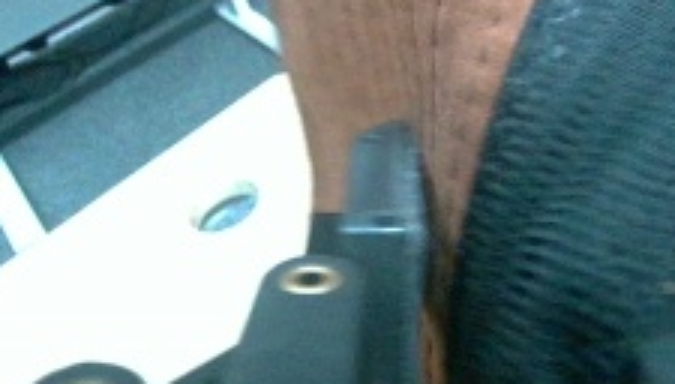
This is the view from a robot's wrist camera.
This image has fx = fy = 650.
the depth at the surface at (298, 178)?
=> Its depth is about 17.3 inches.
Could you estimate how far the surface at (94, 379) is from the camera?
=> Roughly 2.6 inches from the viewpoint.
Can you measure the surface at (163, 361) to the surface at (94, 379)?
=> Around 12.5 inches, point to point.
